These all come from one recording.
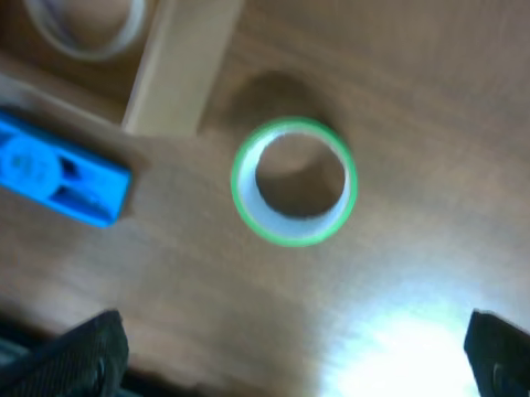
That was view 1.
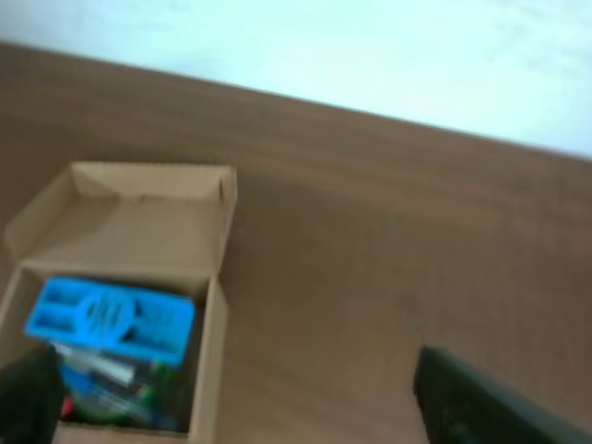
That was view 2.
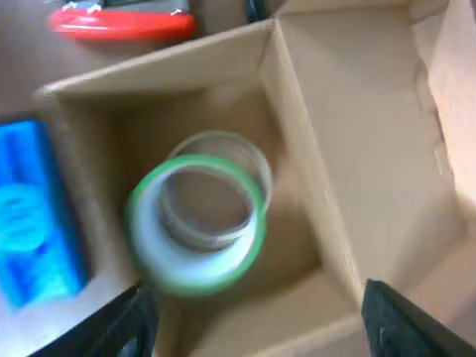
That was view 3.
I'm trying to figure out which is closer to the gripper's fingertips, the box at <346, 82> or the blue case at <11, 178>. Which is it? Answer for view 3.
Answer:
box
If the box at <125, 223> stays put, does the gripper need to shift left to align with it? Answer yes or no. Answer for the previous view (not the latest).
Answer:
Yes.
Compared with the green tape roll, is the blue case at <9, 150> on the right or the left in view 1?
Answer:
left
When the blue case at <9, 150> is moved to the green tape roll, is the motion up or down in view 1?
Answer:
down
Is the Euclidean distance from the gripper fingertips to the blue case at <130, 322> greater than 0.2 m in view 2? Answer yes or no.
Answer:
Yes.
